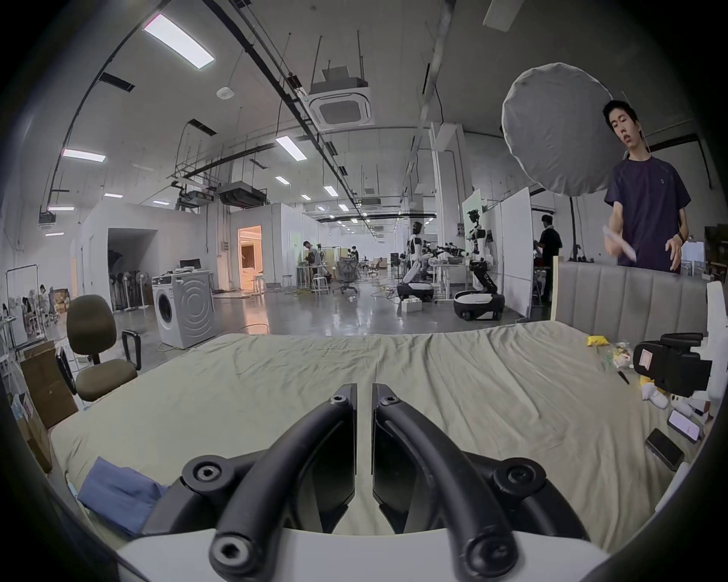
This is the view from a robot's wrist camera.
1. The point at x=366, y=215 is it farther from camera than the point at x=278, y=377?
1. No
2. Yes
2
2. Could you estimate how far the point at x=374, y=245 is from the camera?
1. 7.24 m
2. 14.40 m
1
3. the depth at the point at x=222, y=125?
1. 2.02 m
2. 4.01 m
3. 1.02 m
2
